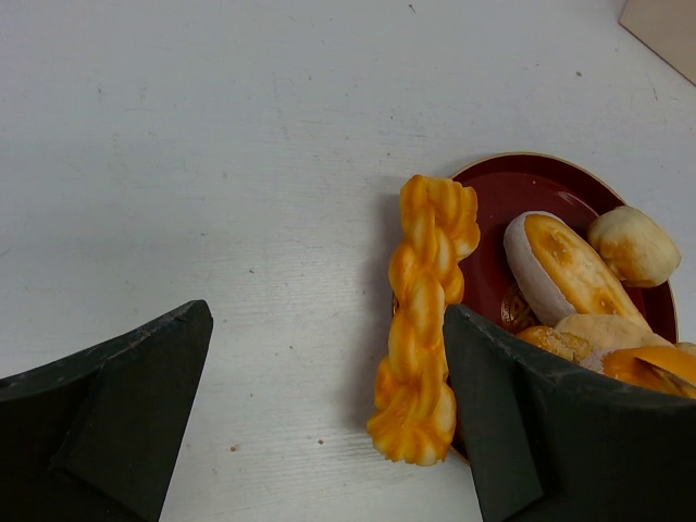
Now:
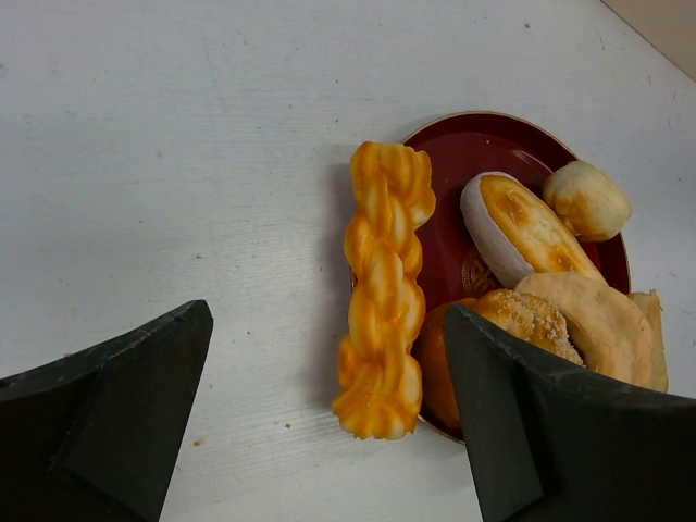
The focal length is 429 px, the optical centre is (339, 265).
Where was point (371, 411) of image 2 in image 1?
[404, 434]
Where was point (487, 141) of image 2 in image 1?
[534, 182]
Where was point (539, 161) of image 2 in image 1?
[586, 204]
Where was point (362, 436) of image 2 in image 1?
[394, 458]
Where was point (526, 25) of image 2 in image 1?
[578, 73]
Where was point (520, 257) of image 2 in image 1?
[562, 296]
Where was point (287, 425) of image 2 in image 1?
[320, 441]
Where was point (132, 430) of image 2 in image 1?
on the gripper
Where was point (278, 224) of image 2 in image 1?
[327, 247]
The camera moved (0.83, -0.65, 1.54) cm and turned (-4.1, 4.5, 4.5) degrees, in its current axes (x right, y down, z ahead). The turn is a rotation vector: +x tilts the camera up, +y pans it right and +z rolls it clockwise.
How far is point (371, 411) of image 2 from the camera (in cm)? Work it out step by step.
Match in image 1: (404, 434)
Lens distortion: small
With the camera's turn undone = (404, 434) rotated by (4.1, -4.5, -4.5) degrees = (380, 394)
Shift in y = 394 − 411 = -17 px
Pixels from centre = 394 − 265 = 129 px
Depth = (focal length × move down − pixels from centre × move ahead) / shift = (429 × (-0.65) − 129 × 1.54) / (-17) = (-278.85 − 198.66) / (-17) = -477.51 / (-17) = 28.1 cm
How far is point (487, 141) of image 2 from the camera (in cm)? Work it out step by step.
Match in image 1: (534, 182)
Lens distortion: small
With the camera's turn undone = (534, 182) rotated by (4.1, -4.5, -4.5) degrees = (490, 139)
Shift in x = 490 − 487 = 3 px, too small to triangulate
Estimated depth ≈ 41.8 cm
